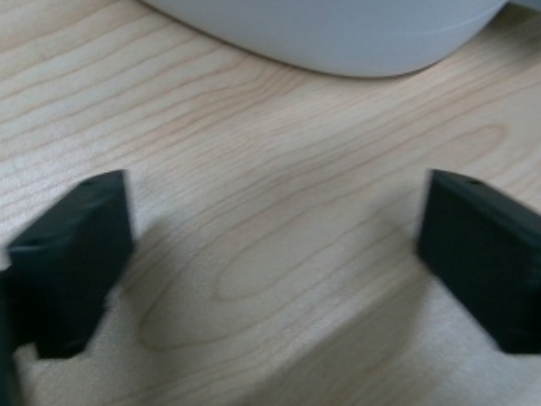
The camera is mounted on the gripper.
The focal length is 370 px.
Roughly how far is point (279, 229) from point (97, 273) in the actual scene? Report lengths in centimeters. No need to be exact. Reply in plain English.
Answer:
The direct distance between point (279, 229) and point (97, 273) works out to 5 cm.
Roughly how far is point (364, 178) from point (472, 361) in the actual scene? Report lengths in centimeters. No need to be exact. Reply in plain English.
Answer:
The direct distance between point (364, 178) and point (472, 361) works out to 6 cm.
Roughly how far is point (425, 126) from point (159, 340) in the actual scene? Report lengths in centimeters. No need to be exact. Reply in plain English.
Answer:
The direct distance between point (425, 126) and point (159, 340) works out to 10 cm.
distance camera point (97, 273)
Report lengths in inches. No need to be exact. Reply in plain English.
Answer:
Point (97, 273) sits 3 in from the camera.
